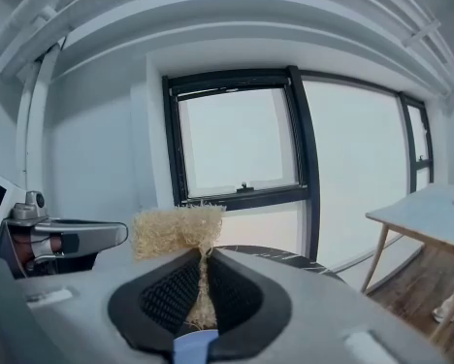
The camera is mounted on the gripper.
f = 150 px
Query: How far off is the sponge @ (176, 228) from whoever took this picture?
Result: 0.102 metres
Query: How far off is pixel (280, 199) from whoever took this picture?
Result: 0.973 metres
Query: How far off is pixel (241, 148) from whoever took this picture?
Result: 0.995 metres
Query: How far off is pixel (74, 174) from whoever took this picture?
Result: 0.556 metres
